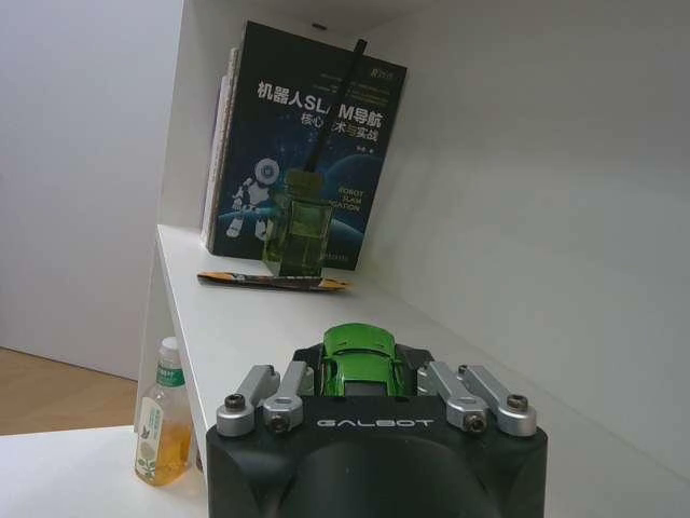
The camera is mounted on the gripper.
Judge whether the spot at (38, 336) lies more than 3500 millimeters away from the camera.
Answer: nope
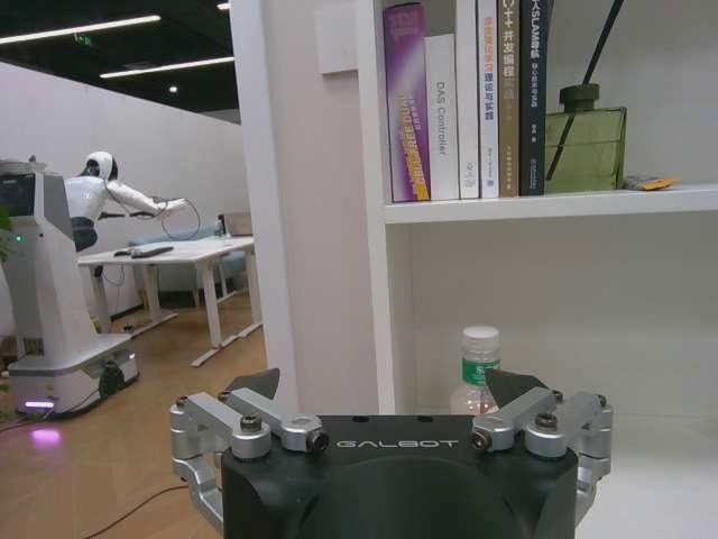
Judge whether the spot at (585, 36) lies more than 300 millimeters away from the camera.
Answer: yep
